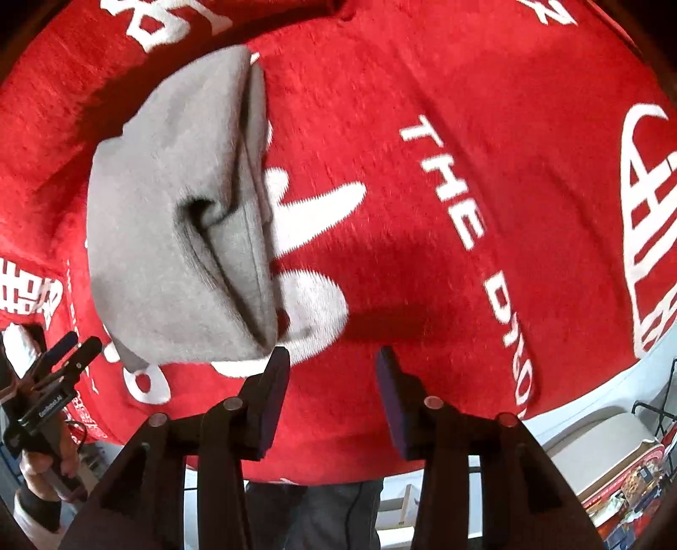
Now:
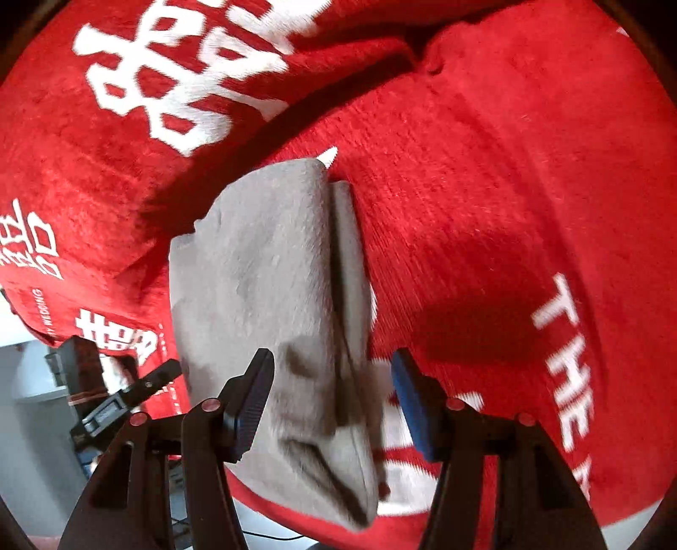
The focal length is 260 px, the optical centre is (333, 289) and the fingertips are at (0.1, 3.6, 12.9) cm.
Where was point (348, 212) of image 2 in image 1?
[260, 89]
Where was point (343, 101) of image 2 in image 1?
[271, 29]
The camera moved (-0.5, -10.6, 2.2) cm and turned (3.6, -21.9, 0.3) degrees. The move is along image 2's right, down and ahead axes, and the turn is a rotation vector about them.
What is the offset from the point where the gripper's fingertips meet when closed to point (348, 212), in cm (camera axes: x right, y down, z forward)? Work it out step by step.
Same point in image 1: (260, 89)
Lens distortion: too large to triangulate
Depth by eye: about 14.7 cm
Right of the camera: about 0.9 cm
Down from the camera: about -4.5 cm
Offset = (right, down, depth) - fingertips = (0.9, -4.5, 14.7) - (0.1, 3.6, 12.9) = (0.8, -8.1, 1.8) cm
If I closed now, would that point be between the fingertips? no
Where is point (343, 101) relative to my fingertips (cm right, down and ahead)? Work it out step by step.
Same point in image 1: (271, 29)
Lens distortion: too large to triangulate
Depth by eye: about 15.6 cm
Right of the camera: about 0.7 cm
Down from the camera: about -14.0 cm
Offset = (right, down, depth) - fingertips = (0.7, -14.0, 15.6) - (0.1, 3.6, 12.9) = (0.6, -17.6, 2.7) cm
If I closed now, would that point be between the fingertips? no
